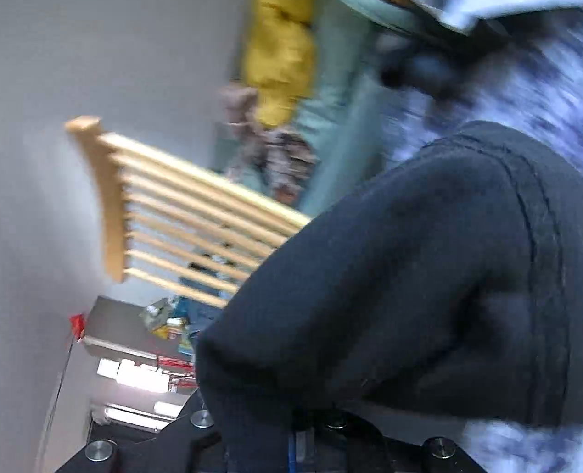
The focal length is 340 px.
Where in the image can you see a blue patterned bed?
(578,98)

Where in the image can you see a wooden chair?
[156, 203]

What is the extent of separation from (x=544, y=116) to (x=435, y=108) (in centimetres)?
20.0

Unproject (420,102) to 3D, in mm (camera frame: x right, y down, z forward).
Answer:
(196, -205, 465)

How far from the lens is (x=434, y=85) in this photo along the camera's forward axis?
0.395m

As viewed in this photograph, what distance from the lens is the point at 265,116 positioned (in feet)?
3.401

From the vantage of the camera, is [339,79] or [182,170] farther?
[339,79]

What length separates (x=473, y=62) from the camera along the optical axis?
34.1cm

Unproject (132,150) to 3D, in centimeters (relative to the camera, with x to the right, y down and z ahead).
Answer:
(-22.2, -12.6, 43.8)

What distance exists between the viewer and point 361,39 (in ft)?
2.362

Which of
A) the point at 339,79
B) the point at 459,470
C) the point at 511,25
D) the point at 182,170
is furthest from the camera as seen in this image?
the point at 339,79

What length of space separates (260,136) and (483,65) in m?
0.876

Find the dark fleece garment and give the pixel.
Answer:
(427,286)

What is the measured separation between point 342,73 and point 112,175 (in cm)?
61.0

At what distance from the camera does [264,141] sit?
43.72 inches

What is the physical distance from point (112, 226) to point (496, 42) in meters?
0.716

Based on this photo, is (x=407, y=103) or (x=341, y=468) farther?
(x=407, y=103)

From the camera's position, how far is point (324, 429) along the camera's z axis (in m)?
0.062

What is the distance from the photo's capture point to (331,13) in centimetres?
71.6

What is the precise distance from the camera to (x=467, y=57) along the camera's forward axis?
34.7 centimetres
